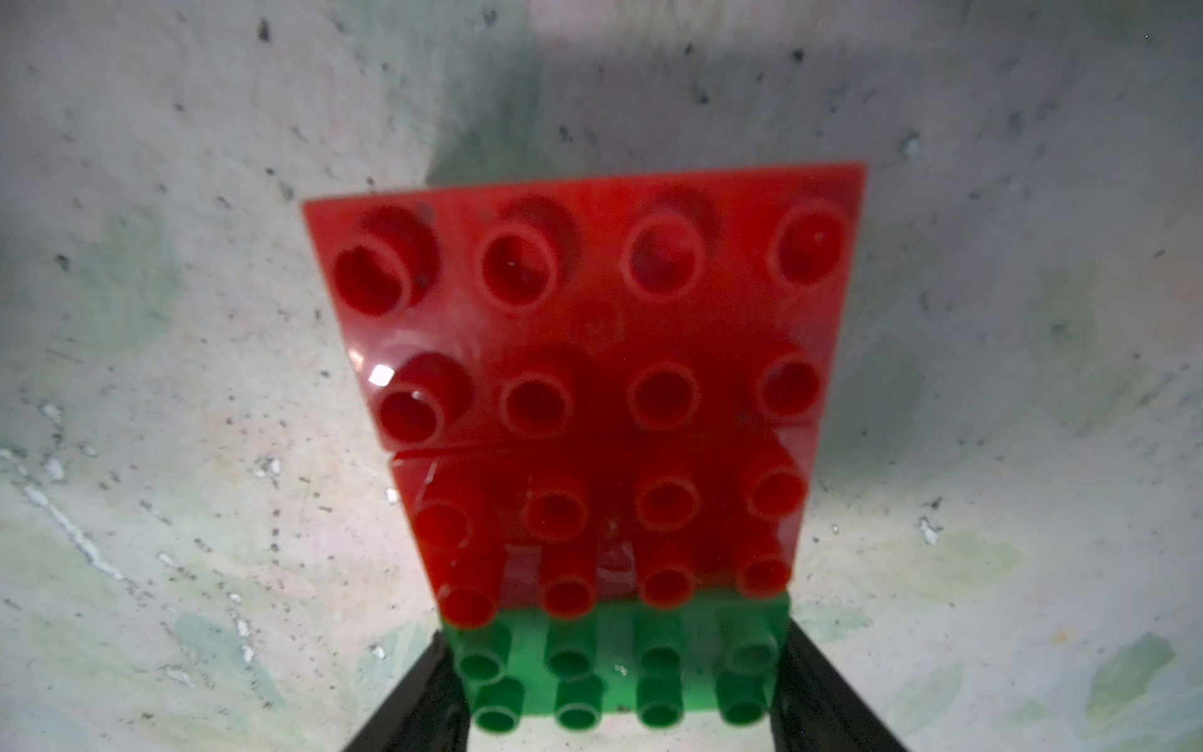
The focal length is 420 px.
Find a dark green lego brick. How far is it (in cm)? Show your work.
Location: (641, 659)
Edge pixels: (456, 668), (778, 656)
Apparent size = sqrt((778 - 456)^2 + (668 - 656)^2) = 322 px
Real size ≈ 5.5 cm
Depth = focal length * real size / apparent size = 420 * 5.5 / 322 = 7.2 cm
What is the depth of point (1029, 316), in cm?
8.9
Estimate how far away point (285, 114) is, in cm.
6.8
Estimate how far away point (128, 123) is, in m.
0.068
